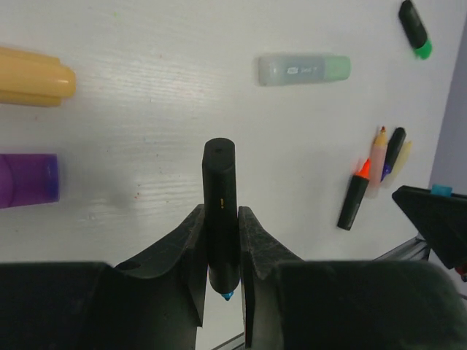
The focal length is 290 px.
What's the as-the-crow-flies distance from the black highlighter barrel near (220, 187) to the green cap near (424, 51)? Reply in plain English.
The segment joining the black highlighter barrel near (220, 187) and the green cap near (424, 51) has a length of 46.7 cm.

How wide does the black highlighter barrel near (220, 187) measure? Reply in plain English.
In reality, the black highlighter barrel near (220, 187) is 1.2 cm wide.

